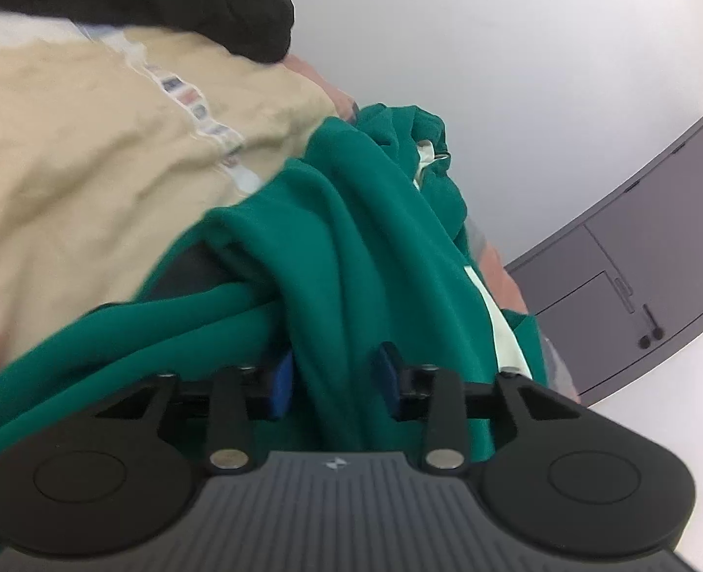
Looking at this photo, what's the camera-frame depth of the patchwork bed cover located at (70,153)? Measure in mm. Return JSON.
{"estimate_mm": 136}
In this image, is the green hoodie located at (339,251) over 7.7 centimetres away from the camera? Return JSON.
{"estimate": true}
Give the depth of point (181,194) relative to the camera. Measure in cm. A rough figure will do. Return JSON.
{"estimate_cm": 20}
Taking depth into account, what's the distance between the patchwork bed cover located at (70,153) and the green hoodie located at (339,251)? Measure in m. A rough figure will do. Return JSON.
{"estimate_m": 0.15}
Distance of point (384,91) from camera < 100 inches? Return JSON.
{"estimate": true}
